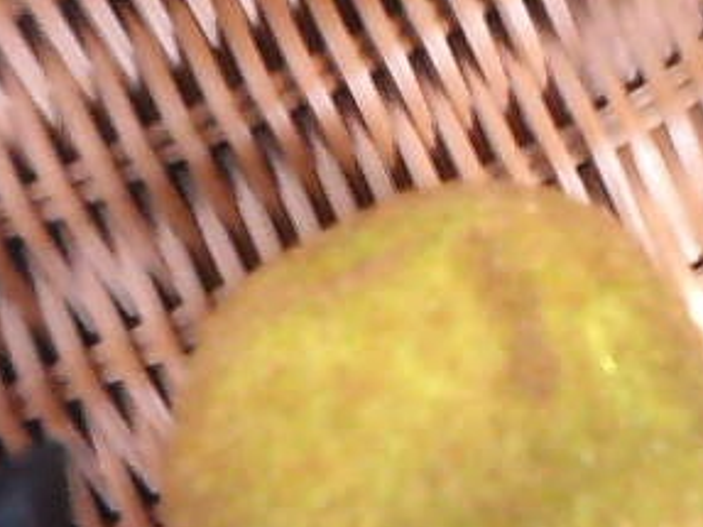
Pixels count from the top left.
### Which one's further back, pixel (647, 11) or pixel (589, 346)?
Pixel (647, 11).

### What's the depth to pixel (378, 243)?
Roughly 105 mm.

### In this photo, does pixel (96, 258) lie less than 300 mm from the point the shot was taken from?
Yes.

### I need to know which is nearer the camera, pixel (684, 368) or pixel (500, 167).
Pixel (684, 368).

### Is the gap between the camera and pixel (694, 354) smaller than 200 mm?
Yes.

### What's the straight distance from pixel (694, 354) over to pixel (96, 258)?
Roughly 75 mm.

